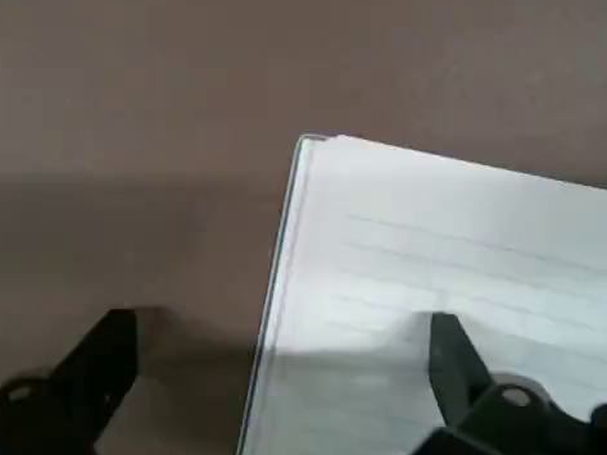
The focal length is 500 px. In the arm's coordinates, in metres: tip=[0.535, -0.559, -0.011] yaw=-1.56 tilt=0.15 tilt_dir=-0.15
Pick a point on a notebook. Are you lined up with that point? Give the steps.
Notebook: pixel (579, 287)
Spot straight below the gripper: (285, 318)
Offset right in the image ~ 0.085 m
Offset up in the image ~ 0.012 m
Image right, in the arm's axes = (cos(yaw), sin(yaw)) = (cos(-1.56), sin(-1.56)) = (0.011, -1.000)
Image up, in the arm's axes = (-sin(yaw), cos(yaw)) = (1.000, 0.011)
Move = offset right * image right + offset up * image up = 0.085 * (0.011, -1.000) + 0.012 * (1.000, 0.011) = (0.013, -0.085) m
Target = tip + move = (0.535, -0.559) + (0.013, -0.085) = (0.548, -0.644) m
Distance to move = sqrt(0.013**2 + (-0.085)**2) = 0.086 m
Lined up (within 0.02 m)? 0.086 >= 0.02, so no
